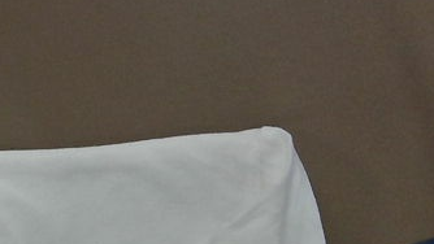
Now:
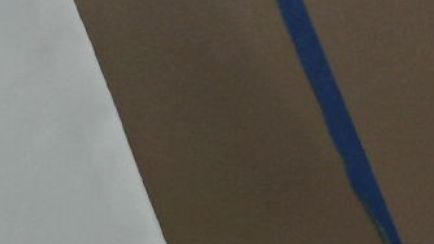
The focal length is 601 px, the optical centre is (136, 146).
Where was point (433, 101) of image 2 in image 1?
out of view
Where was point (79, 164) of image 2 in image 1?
out of view
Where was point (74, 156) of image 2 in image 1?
out of view
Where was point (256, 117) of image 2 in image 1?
out of view
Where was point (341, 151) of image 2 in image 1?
out of view
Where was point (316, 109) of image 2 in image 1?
out of view
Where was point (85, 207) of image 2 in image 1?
out of view
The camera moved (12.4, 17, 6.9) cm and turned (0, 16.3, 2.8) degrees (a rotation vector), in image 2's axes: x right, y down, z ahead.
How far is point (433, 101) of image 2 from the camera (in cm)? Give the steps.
Match in image 1: out of view, so can't triangulate
Depth by eye ≈ 23.3 cm
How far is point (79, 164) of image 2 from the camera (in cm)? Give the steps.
Match in image 1: out of view, so can't triangulate
Depth by eye ≈ 22.3 cm
